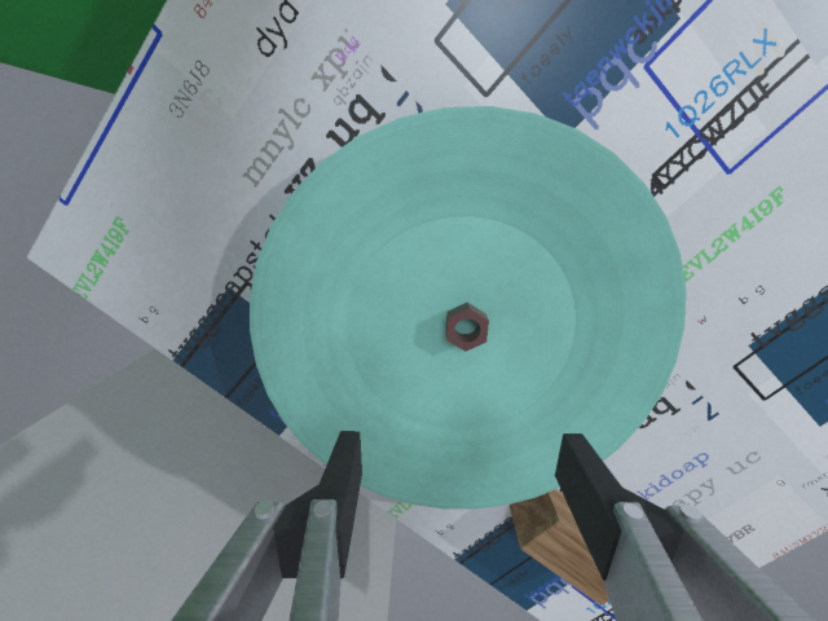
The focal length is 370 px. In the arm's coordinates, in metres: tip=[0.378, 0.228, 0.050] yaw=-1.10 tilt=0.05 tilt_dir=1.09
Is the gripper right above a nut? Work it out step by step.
Nut: pixel (471, 337)
Going straight down, the gripper lands at: (443, 325)
Gap right in the image ≈ 0.018 m
Gap up in the image ≈ -0.005 m
Image right, in the arm's axes = (cos(yaw), sin(yaw)) = (cos(-1.10), sin(-1.10)) = (0.454, -0.891)
Image up, in the arm's axes = (-sin(yaw), cos(yaw)) = (0.891, 0.454)
Move = gap right · image right + gap up · image up = 0.018 · (0.454, -0.891) + (-0.005) · (0.891, 0.454) = (0.004, -0.018) m
Target = tip + move = (0.378, 0.228) + (0.004, -0.018) = (0.382, 0.210) m
Distance to move = √(0.004² + (-0.018)²) = 0.018 m
Lined up (within 0.02 m)? 0.018 < 0.02, so yes
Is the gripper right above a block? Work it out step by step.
Block: pixel (558, 542)
Going straight down, the gripper lands at: (443, 325)
Gap right in the image ≈ 0.085 m
Gap up in the image ≈ -0.150 m
Image right, in the arm's axes = (cos(yaw), sin(yaw)) = (cos(-1.10), sin(-1.10)) = (0.454, -0.891)
Image up, in the arm's axes = (-sin(yaw), cos(yaw)) = (0.891, 0.454)
Move = gap right · image right + gap up · image up = 0.085 · (0.454, -0.891) + (-0.150) · (0.891, 0.454) = (-0.095, -0.144) m
Target = tip + move = (0.378, 0.228) + (-0.095, -0.144) = (0.283, 0.084) m
Distance to move = √((-0.095)² + (-0.144)²) = 0.173 m
Lined up (within 0.02 m)? 0.173 ≥ 0.02, so no
